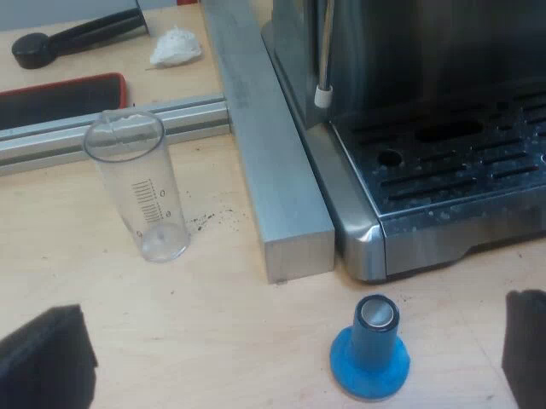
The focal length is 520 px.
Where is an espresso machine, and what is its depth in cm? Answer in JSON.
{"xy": [444, 153], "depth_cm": 39.1}
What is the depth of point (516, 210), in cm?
36.0
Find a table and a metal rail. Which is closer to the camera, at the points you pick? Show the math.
Table: pixel (213, 341), depth ≈ 35.8 cm
Metal rail: pixel (273, 170), depth ≈ 39.5 cm
Comparison: 35.8 < 39.5
Answer: table
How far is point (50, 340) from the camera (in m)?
0.103
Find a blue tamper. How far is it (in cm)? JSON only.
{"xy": [369, 349], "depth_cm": 29.9}
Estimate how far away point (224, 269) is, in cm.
39.8
